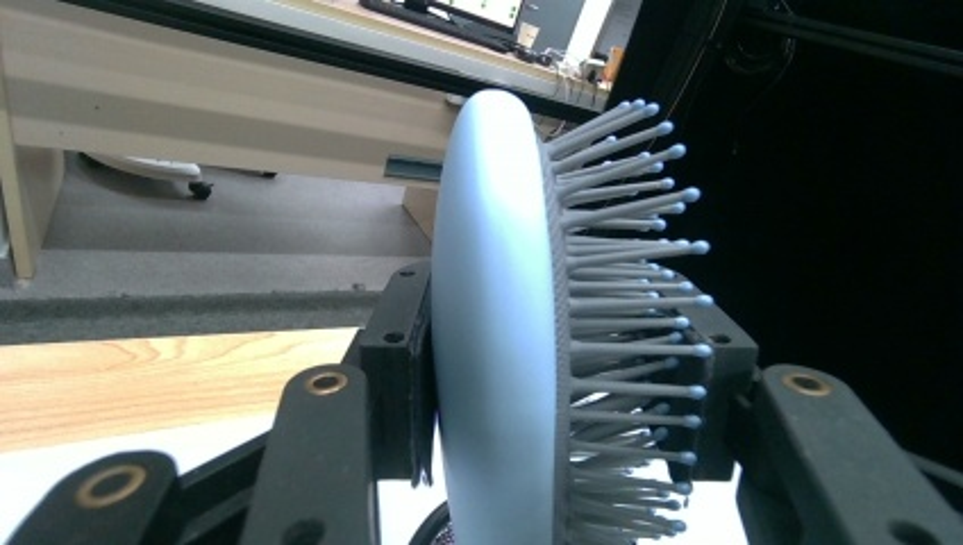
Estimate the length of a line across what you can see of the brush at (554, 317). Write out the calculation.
Physical span ≈ 4.5 cm
Edge pixels: (432, 317), (687, 317)
Span in the image = 687 − 432 = 255 px
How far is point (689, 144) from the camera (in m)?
1.313
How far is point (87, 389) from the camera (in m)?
0.274
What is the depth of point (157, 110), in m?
1.071
